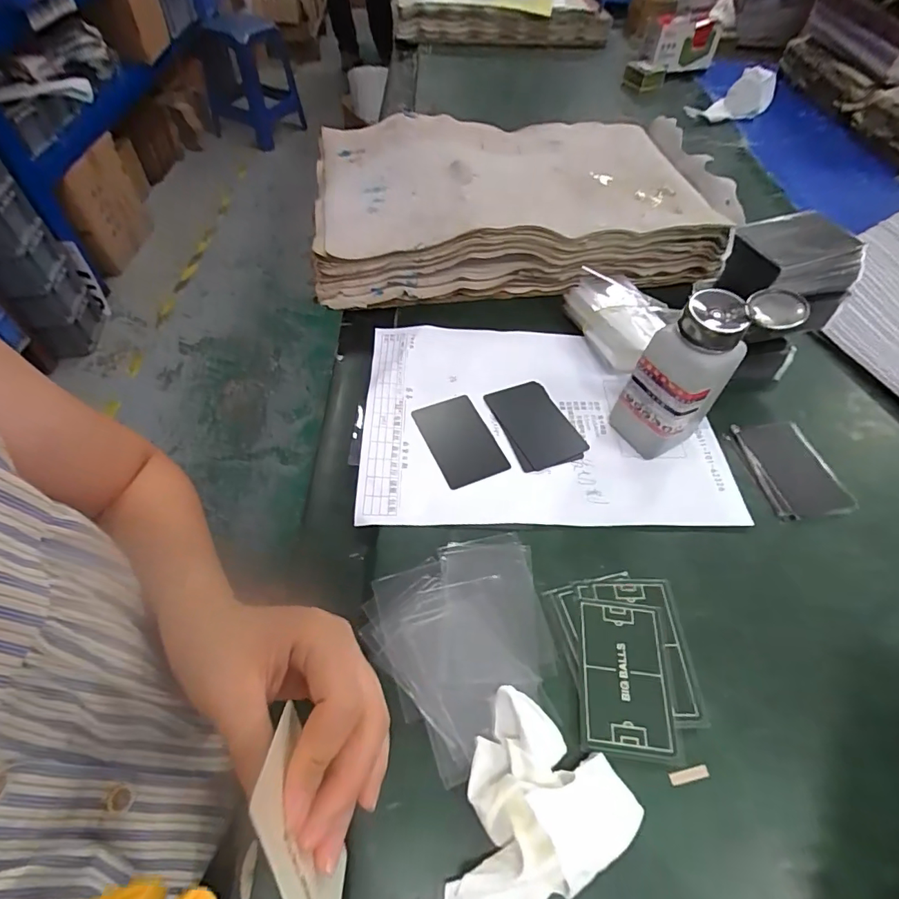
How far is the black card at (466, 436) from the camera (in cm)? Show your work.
Opposite edges: (440, 401), (481, 480)
Physical size ≈ 7.3 cm
Size in the image = √((481 - 440)² + (480 - 401)²) = 89 px
Focal length ≈ 480 px
Depth = focal length · physical size / size in the image = 480 · 7.3 / 89 = 39.4 cm
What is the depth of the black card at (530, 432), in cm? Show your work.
Opposite edges: (515, 386), (559, 465)
Physical size ≈ 7.7 cm
Size in the image = √((559 - 515)² + (465 - 386)²) = 90 px
Depth = focal length · physical size / size in the image = 480 · 7.7 / 90 = 41.1 cm
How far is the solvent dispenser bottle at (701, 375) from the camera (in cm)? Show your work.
Opposite edges: (631, 447), (787, 291)
Physical size ≈ 16.5 cm
Size in the image = √((787 - 631)² + (447 - 291)²) = 221 px
Depth = focal length · physical size / size in the image = 480 · 16.5 / 221 = 35.8 cm
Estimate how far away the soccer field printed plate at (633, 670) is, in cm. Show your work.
Opposite edges: (626, 603), (628, 753)
Physical size ≈ 9.2 cm
Size in the image = √((628 - 626)² + (753 - 603)²) = 150 px
Depth = focal length · physical size / size in the image = 480 · 9.2 / 150 = 29.4 cm
